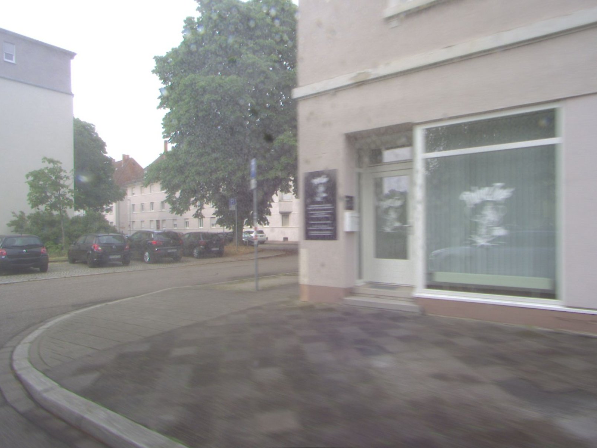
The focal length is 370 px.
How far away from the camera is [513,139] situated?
534cm

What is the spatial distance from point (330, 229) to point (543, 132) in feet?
11.7

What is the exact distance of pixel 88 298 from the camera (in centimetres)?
812

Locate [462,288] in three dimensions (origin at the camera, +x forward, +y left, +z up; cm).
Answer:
(546, -249, -94)

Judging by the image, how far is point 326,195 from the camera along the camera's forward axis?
6768mm

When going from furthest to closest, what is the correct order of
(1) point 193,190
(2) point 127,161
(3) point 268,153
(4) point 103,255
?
(2) point 127,161 > (1) point 193,190 > (3) point 268,153 > (4) point 103,255

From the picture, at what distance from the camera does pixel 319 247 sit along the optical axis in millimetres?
6877

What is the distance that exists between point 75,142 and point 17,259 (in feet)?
64.3

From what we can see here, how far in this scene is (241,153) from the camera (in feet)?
81.8

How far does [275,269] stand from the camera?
13.8 meters

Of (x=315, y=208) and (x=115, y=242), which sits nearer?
(x=315, y=208)

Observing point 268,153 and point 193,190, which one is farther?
point 193,190

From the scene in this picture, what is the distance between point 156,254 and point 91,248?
2742 millimetres

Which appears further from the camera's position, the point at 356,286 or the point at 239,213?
the point at 239,213

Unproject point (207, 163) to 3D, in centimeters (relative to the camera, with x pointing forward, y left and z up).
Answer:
(2278, 556, 357)

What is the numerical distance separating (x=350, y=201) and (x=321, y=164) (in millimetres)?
875

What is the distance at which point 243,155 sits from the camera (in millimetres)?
25017

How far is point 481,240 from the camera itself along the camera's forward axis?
535 centimetres

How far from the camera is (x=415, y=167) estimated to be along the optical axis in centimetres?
666

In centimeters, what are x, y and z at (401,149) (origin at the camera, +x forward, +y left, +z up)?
(923, -260, 181)

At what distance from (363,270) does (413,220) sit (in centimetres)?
135

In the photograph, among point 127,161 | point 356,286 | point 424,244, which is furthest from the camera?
point 127,161

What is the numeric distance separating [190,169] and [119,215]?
60.5 m
